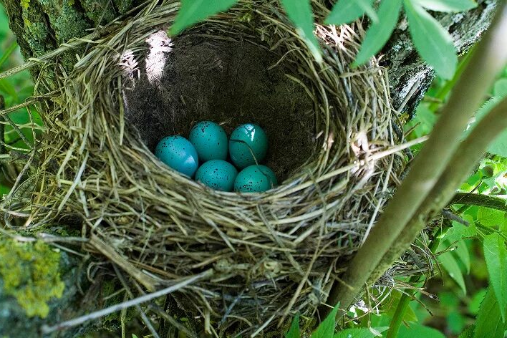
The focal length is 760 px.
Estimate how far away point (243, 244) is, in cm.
34.4
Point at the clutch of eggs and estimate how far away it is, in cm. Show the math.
Pixel: (216, 155)
Endpoints: (157, 145), (273, 172)
Apparent span = √((273 - 157)² + (172 - 145)²) = 119 px
True span ≈ 7.1 cm
Depth = focal length × true span / apparent span = 760 × 7.1 / 119 = 45.3 cm
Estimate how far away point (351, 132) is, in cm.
37.1
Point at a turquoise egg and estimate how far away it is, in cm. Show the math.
Pixel: (248, 145)
Endpoints: (239, 168), (255, 124)
Apparent span = √((255 - 239)² + (168 - 124)²) = 47 px
True span ≈ 2.8 cm
Depth = focal length × true span / apparent span = 760 × 2.8 / 47 = 45.3 cm
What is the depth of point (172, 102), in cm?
45.9
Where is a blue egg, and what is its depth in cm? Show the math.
Pixel: (255, 179)
Endpoints: (234, 182), (276, 175)
Apparent span = √((276 - 234)² + (182 - 175)²) = 43 px
True span ≈ 2.4 cm
Depth = focal length × true span / apparent span = 760 × 2.4 / 43 = 42.4 cm
